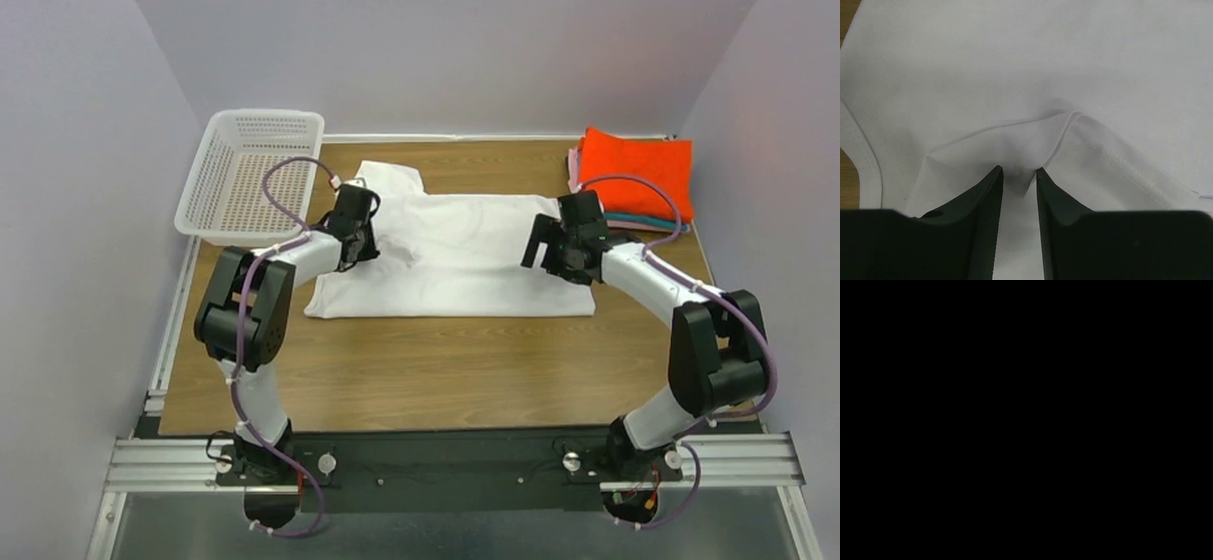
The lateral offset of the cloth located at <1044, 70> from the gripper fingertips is 1.7 cm right.
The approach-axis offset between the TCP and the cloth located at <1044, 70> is 5.3 cm.
